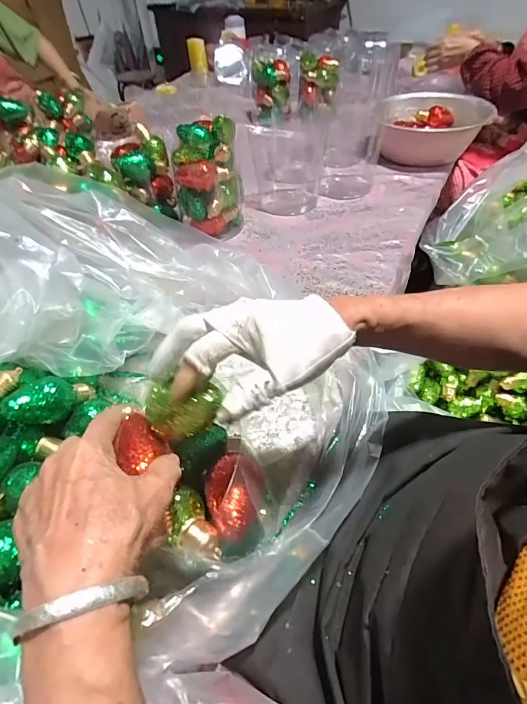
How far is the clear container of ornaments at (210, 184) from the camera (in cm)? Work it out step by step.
Edges: (202, 118), (214, 237)
True size ≈ 24.1 cm
Apparent size = √((214 − 202)² + (237 − 118)²) = 120 px
Focal length ≈ 380 px
Distance from the camera = focal length × true size ÷ apparent size = 380 × 24.1 ÷ 120 = 76.3 cm
